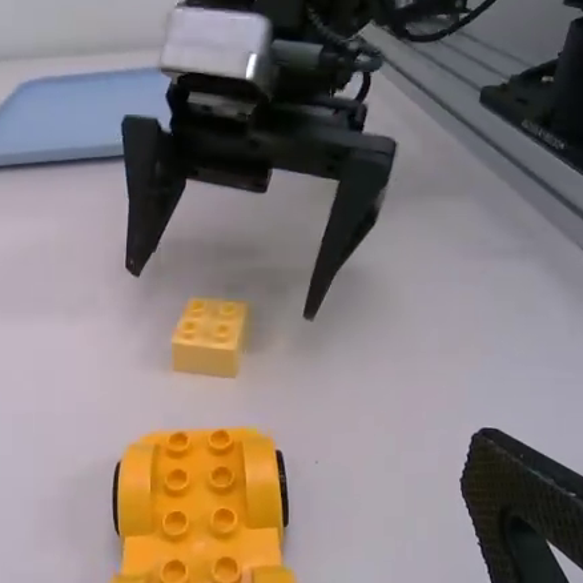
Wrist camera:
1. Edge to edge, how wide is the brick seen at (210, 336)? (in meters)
approximately 0.034 m
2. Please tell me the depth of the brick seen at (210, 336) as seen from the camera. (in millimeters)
approximately 250 mm
